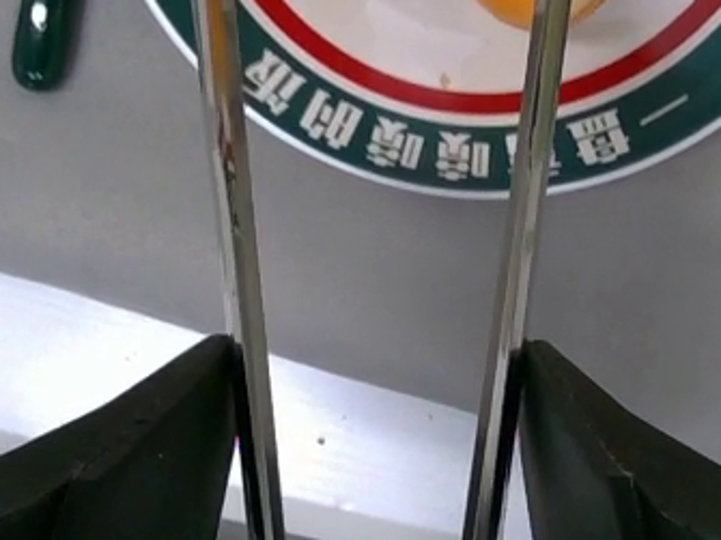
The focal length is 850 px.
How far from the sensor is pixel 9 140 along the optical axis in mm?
244

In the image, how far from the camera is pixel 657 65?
0.713 feet

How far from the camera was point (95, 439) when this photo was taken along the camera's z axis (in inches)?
3.92

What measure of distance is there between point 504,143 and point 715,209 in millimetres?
65

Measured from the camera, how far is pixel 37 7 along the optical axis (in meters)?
0.230

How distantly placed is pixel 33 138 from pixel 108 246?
0.037 meters

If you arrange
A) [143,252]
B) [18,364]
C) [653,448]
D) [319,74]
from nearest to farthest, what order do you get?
[653,448] → [319,74] → [143,252] → [18,364]

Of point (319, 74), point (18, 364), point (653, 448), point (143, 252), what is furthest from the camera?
point (18, 364)

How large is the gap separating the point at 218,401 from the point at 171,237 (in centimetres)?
11.7

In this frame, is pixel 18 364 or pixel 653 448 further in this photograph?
pixel 18 364

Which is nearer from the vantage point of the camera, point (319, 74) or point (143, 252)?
point (319, 74)

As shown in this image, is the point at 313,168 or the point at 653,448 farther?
the point at 313,168

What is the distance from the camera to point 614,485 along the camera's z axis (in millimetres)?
82

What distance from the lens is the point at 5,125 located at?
243mm

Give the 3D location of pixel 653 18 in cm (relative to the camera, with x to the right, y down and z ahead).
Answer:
(7.8, -6.7, 21.9)

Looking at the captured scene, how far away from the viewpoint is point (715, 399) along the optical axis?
0.242 meters

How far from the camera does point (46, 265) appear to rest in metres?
0.253

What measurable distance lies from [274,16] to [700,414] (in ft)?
0.543

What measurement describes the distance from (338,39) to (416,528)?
15.3 centimetres

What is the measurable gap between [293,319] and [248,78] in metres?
0.071

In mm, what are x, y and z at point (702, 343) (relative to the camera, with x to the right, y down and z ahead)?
(99, 21, 239)

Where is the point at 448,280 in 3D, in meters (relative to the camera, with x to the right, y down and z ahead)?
(0.025, 0.003, 0.241)

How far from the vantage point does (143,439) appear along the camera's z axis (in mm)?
101
